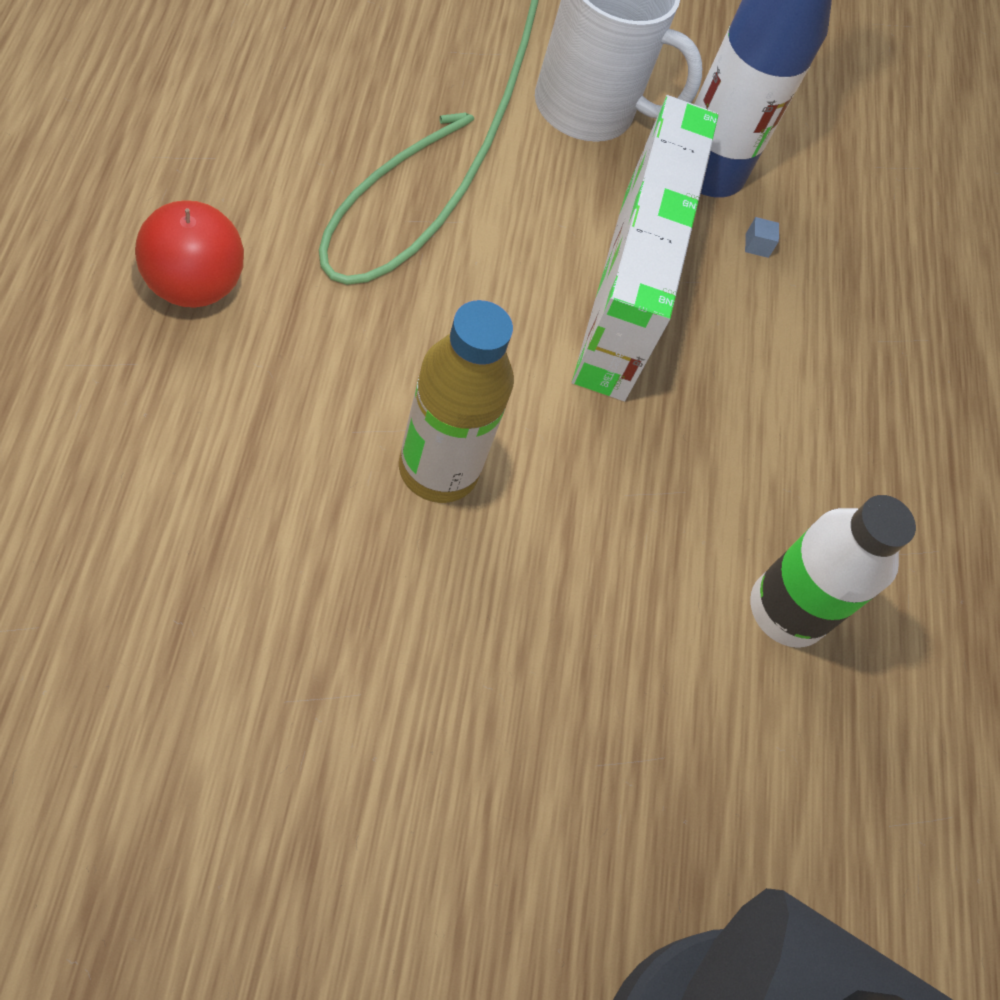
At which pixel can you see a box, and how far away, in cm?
[647, 250], 67.5 cm

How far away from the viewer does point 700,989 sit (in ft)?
1.583

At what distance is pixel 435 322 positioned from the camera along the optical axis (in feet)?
2.406

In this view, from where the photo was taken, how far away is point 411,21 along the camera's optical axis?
85.9 cm

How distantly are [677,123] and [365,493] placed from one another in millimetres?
318

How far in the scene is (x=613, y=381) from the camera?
0.719m

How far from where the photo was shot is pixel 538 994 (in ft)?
1.829

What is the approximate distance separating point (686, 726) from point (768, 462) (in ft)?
0.638

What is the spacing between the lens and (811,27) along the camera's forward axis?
710mm

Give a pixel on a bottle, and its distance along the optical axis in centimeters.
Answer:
(458,404), 58.1 centimeters

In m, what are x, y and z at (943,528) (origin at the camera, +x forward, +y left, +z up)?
(0.738, -0.292, -0.019)

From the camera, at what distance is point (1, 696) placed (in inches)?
22.51

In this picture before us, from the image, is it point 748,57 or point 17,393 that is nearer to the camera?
point 17,393

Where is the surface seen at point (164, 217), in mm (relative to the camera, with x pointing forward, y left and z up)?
(659, 197, 166)

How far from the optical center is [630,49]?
2.509 feet

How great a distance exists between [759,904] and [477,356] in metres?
0.283

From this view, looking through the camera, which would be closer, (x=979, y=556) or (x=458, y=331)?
(x=458, y=331)

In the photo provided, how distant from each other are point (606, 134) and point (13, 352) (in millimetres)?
446

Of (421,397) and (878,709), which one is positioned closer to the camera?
(421,397)
